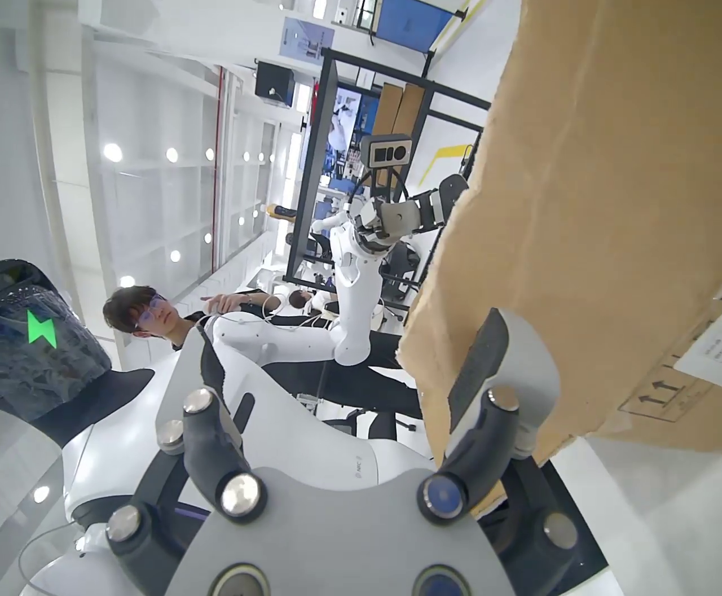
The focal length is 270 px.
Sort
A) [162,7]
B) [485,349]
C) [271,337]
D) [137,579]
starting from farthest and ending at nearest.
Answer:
[162,7] → [271,337] → [485,349] → [137,579]

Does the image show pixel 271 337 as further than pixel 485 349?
Yes

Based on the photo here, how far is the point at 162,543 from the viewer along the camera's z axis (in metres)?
0.059

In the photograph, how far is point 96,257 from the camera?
3377mm

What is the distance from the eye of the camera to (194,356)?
0.095 metres

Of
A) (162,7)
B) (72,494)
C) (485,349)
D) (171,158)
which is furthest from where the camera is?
(171,158)

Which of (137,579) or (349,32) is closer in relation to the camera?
(137,579)

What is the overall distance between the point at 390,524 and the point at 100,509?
407mm

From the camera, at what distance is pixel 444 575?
2.05 inches

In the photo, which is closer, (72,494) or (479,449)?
(479,449)

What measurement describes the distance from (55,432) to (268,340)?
36.6cm

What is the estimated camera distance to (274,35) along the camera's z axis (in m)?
3.054

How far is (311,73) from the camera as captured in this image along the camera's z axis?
10.629ft

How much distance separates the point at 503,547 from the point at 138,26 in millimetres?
5091

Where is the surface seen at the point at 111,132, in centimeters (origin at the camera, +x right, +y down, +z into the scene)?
(-304.0, -204.1, 320.2)

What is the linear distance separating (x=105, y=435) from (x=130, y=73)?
4885 millimetres

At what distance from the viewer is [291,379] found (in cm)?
106.2

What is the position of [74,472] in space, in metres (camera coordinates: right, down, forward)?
(-0.348, 0.217, 0.314)

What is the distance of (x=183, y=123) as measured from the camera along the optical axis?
4.323 metres

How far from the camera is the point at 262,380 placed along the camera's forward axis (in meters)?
0.466

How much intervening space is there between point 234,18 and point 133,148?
2117 millimetres

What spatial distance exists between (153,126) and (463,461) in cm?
537.3

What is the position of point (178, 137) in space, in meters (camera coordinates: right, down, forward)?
(-2.871, -2.565, 4.295)
